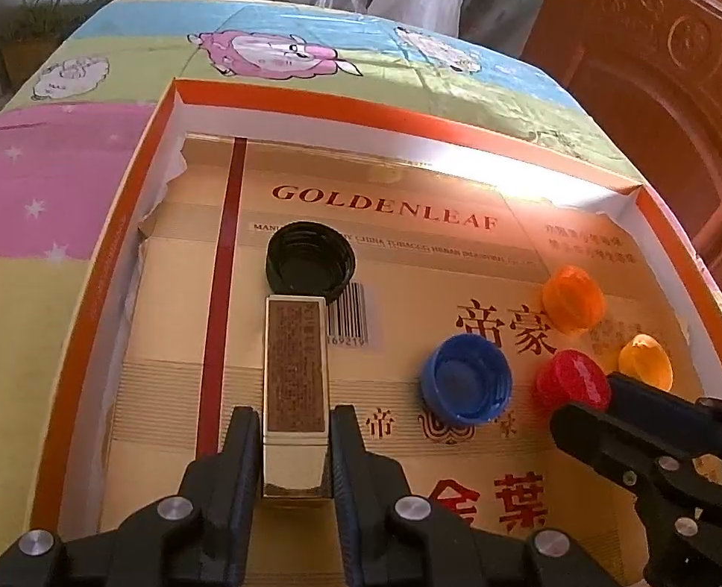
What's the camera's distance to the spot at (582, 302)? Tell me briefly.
Estimated at 7.3 inches.
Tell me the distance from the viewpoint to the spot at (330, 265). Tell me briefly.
Roughly 6.2 inches from the viewpoint.
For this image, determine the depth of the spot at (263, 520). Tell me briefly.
Estimated at 4.4 inches.
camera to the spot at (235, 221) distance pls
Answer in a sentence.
Its depth is about 6.9 inches.
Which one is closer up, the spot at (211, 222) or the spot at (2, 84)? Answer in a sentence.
The spot at (211, 222) sits closer.
